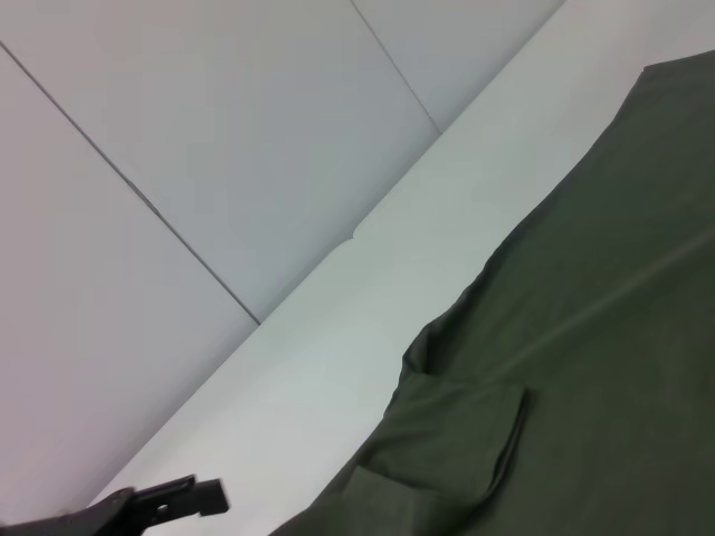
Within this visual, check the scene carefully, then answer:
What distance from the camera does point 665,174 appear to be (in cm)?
50.8

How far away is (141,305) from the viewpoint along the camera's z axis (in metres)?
0.787

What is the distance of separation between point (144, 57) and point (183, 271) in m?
0.248

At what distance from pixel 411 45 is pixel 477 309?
566 millimetres

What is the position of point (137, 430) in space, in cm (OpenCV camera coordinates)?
(-26.2, 18.5, 79.1)

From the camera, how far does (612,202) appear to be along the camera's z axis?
52.2cm

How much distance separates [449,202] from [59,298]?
438 millimetres

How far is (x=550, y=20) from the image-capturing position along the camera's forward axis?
1.074m

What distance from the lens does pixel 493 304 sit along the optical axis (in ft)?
1.688

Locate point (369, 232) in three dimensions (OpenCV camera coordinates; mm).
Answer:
(7, -48, 842)

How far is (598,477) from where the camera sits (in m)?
0.332

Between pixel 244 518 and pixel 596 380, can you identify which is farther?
pixel 244 518

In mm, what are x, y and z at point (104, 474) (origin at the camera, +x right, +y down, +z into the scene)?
(-292, 229, 770)

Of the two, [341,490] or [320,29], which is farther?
[320,29]

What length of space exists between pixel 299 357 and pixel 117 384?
0.239 m

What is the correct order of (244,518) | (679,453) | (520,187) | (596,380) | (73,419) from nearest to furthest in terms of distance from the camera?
(679,453), (596,380), (244,518), (520,187), (73,419)

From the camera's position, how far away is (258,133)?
2.787 ft

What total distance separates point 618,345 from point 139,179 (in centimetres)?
57.7

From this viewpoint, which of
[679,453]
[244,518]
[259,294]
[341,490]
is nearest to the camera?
[679,453]

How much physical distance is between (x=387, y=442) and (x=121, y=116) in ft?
1.681

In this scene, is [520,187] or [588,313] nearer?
[588,313]

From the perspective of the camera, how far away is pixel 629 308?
411mm

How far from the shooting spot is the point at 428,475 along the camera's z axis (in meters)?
0.403
